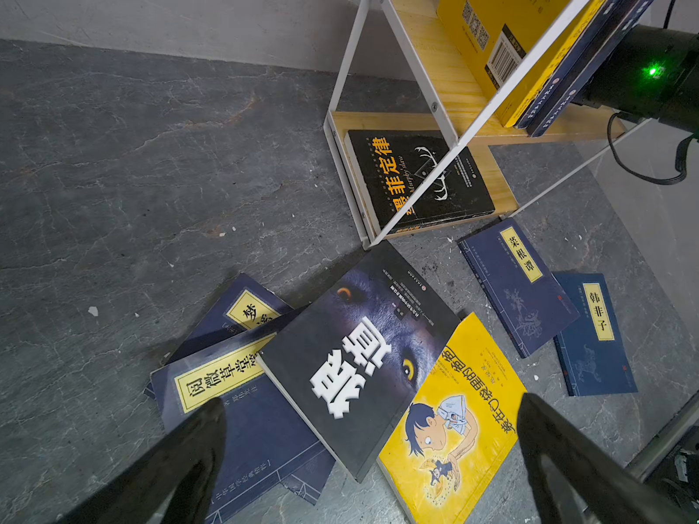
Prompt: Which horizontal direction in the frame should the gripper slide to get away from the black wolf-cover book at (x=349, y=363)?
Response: right

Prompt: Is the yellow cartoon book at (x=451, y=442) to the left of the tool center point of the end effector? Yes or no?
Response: No

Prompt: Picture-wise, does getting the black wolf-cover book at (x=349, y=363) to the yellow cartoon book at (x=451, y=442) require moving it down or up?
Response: down

